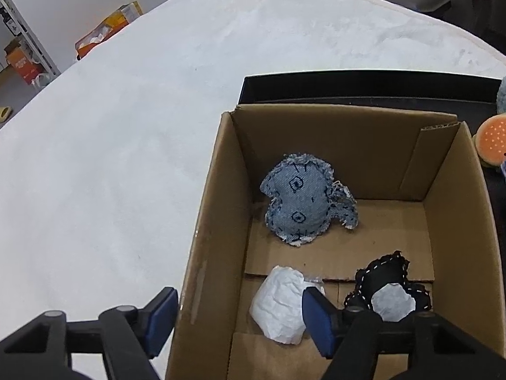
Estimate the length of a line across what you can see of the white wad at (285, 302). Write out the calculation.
True size ~ 4.6 cm
Edges: (267, 337), (301, 272)
Apparent size = sqrt((301 - 267)**2 + (337 - 272)**2) = 73 px
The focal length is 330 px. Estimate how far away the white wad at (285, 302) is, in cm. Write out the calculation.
Distance from the camera = focal length * true size / apparent size = 330 * 4.6 / 73 = 20.8 cm
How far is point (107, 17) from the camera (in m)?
1.24
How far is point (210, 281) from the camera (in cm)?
17.4
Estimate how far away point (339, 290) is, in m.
0.23
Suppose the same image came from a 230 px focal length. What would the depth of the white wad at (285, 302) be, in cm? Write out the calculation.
Distance from the camera = focal length * true size / apparent size = 230 * 4.6 / 73 = 14.5 cm
